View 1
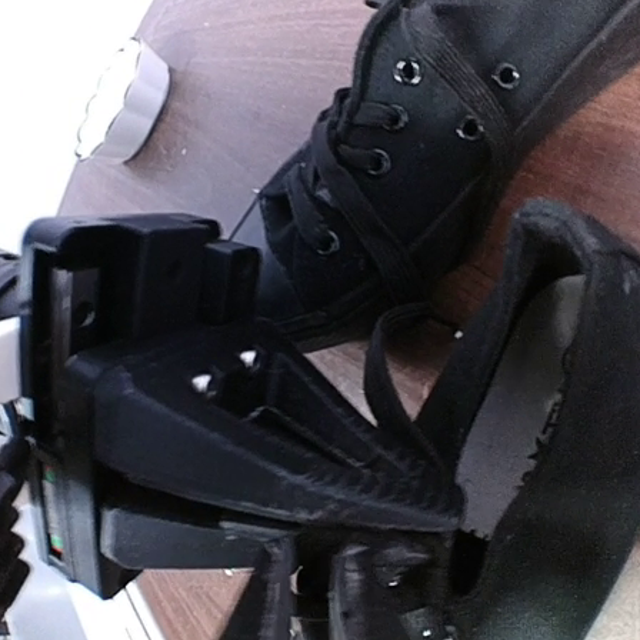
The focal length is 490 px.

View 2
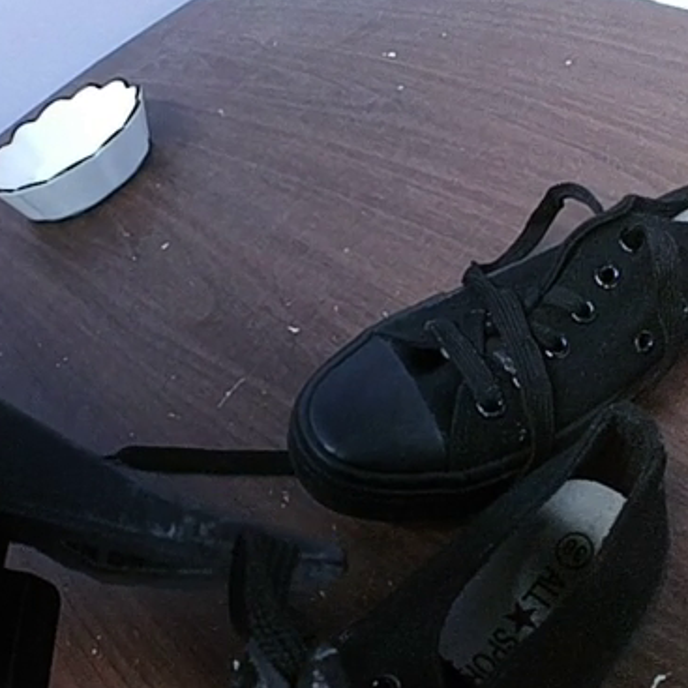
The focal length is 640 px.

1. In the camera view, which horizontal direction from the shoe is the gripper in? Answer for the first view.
left
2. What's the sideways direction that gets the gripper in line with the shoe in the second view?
right
